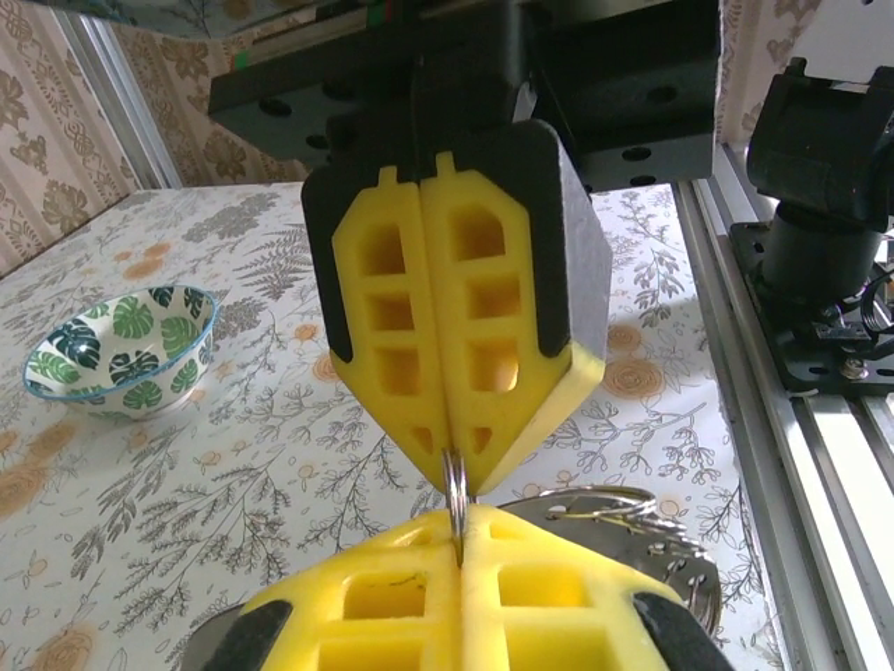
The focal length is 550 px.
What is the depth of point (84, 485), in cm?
33.5
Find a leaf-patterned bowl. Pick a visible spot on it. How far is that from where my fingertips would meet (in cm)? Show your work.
Where the fingertips would meet: at (462, 535), depth ≈ 9.4 cm
Leaf-patterned bowl: at (129, 357), depth ≈ 40.9 cm
Ahead = object depth - fingertip depth = 40.9 - 9.4 = 31.5 cm
Right of the fingertips ≈ -24.6 cm
Down from the fingertips ≈ -1.9 cm
Total distance = sqrt(ahead^2 + right^2 + down^2) = sqrt(31.5^2 + (-24.6)^2 + (-1.9)^2) = 40.0 cm
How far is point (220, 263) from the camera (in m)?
0.550
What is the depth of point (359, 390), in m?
0.111
